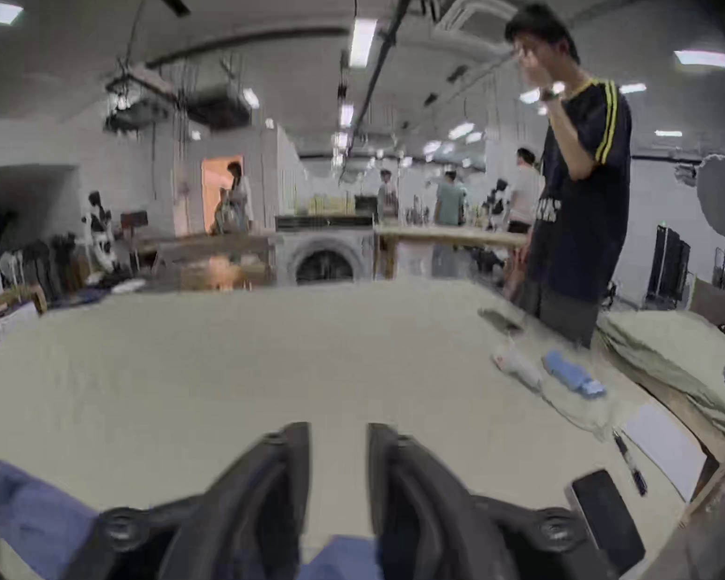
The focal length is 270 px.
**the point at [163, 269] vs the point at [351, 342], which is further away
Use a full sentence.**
Depth comparison of the point at [163, 269] and the point at [351, 342]: the farther is the point at [163, 269].

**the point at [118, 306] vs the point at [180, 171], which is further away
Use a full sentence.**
Depth comparison of the point at [118, 306] and the point at [180, 171]: the farther is the point at [180, 171].

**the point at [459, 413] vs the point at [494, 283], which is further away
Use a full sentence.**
Depth comparison of the point at [459, 413] and the point at [494, 283]: the farther is the point at [494, 283].

